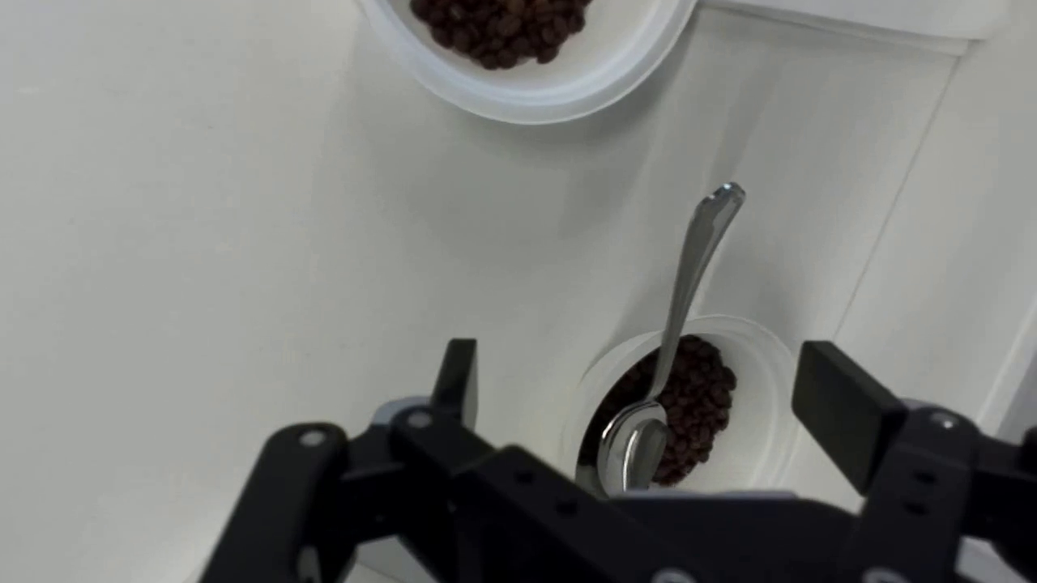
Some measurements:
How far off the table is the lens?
274 millimetres
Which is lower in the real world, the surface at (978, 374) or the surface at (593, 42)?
the surface at (593, 42)
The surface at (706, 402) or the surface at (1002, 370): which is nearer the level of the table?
the surface at (706, 402)
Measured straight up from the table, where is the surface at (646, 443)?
34 millimetres
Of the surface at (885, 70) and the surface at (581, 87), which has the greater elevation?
the surface at (581, 87)
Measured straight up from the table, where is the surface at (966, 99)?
17 millimetres
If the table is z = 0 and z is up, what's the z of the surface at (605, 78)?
48 millimetres
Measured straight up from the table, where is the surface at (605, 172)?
0 millimetres
